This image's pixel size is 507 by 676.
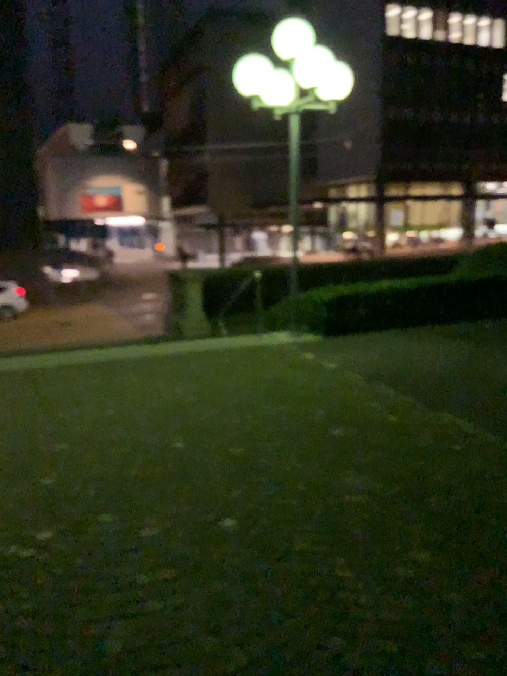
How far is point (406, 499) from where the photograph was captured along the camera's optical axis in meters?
3.26

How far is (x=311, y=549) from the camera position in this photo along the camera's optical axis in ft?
9.11

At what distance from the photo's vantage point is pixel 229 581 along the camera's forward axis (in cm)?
255

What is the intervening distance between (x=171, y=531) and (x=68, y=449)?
1.50 meters

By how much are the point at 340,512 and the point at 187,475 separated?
1058mm

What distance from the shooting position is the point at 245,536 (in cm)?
292

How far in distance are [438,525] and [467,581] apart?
0.48m

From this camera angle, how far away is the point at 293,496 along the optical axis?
333 cm

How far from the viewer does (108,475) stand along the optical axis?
146 inches

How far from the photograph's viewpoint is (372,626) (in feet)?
7.35

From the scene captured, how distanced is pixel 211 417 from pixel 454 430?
1.94 meters

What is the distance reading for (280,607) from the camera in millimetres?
2357

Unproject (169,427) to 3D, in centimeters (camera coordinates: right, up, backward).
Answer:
(-67, -78, -460)

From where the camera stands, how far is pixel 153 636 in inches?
87.0

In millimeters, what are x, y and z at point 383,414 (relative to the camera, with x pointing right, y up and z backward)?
(1076, -693, -4730)

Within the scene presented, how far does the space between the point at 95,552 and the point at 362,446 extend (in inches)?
78.9

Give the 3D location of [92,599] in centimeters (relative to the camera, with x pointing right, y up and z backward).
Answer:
(-68, -115, -244)
